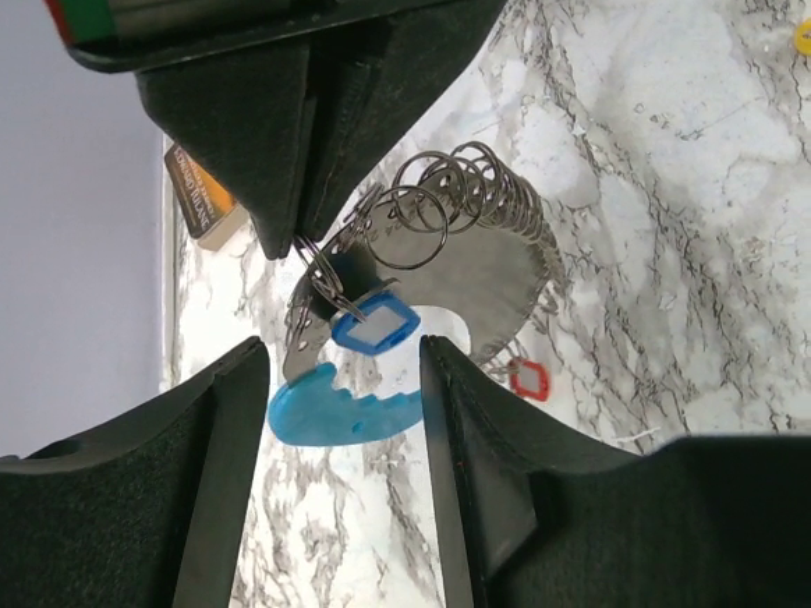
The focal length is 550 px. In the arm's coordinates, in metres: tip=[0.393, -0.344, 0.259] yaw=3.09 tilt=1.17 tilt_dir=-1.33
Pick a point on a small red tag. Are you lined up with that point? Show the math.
Small red tag: pixel (530, 384)
Going straight down, the gripper lands at: (565, 373)
Error right in the picture ≈ -0.023 m
Error up in the picture ≈ -0.007 m
Picture right, in the arm's axes = (cos(yaw), sin(yaw)) = (cos(3.09), sin(3.09)) = (-0.999, 0.052)
Picture up, in the arm's axes = (-sin(yaw), cos(yaw)) = (-0.052, -0.999)
Move = error right · picture right + error up · picture up = -0.023 · (-0.999, 0.052) + (-0.007) · (-0.052, -0.999) = (0.023, 0.006) m
Target = tip + move = (0.393, -0.344) + (0.023, 0.006) = (0.416, -0.338) m
Distance to move = √(0.023² + 0.006²) = 0.024 m
Lined up (within 0.02 m)? 0.024 ≥ 0.02, so no
